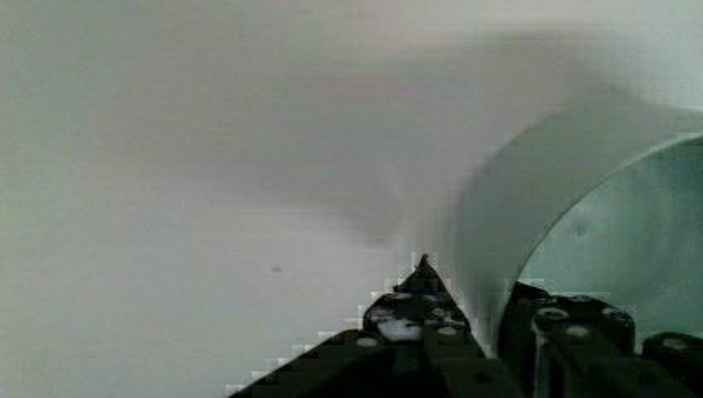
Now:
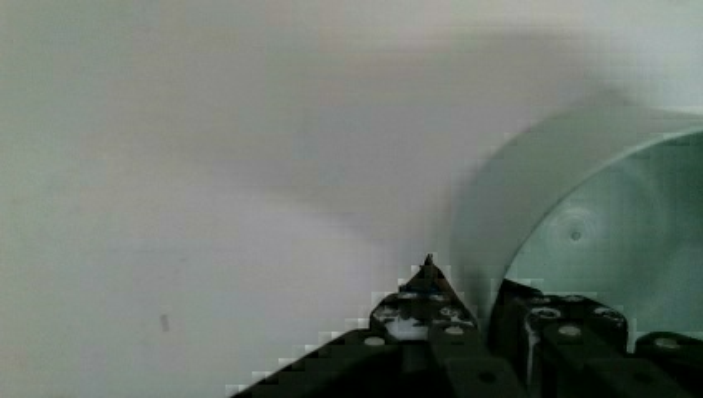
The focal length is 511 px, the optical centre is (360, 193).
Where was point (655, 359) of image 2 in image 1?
on the gripper
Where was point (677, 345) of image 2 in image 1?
on the gripper
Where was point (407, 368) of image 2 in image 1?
on the gripper
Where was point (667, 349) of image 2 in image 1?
on the gripper
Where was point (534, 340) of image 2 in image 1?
on the gripper
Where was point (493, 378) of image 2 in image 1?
on the gripper
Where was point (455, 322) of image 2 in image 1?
on the gripper
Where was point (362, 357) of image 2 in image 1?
on the gripper
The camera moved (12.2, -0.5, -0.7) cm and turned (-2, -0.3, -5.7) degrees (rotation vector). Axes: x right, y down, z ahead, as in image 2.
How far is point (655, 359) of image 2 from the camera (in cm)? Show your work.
Match in image 1: it moves with the camera, so can't triangulate
Depth by eye ≈ 10.5 cm
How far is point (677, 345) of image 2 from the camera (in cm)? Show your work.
Match in image 1: it moves with the camera, so can't triangulate
Depth by eye ≈ 10.7 cm
